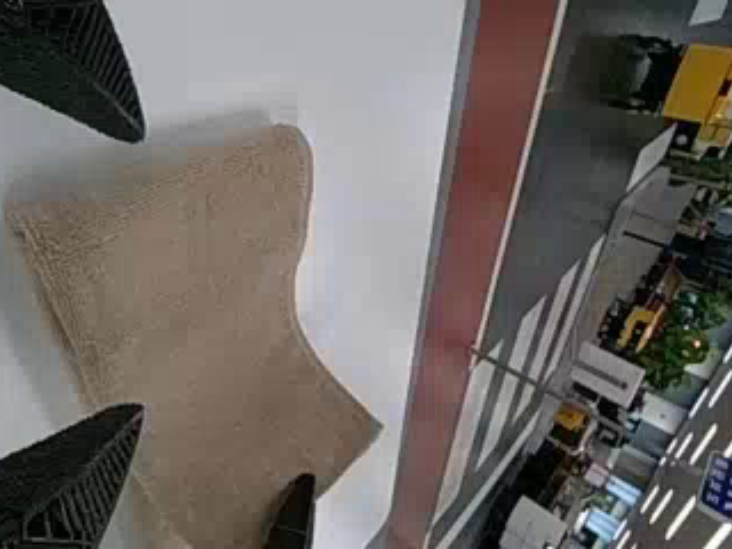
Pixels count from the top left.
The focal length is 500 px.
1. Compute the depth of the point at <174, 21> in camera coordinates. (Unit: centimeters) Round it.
The camera is 26cm from the point at <174, 21>.
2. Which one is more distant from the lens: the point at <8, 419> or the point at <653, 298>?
My answer is the point at <653, 298>.
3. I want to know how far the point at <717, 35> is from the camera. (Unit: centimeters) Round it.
I'd estimate 675cm.
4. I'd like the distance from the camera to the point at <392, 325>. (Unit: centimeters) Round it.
60cm, roughly.
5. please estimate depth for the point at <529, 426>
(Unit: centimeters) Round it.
715cm from the camera.
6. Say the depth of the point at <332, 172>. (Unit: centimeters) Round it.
Approximately 41cm.
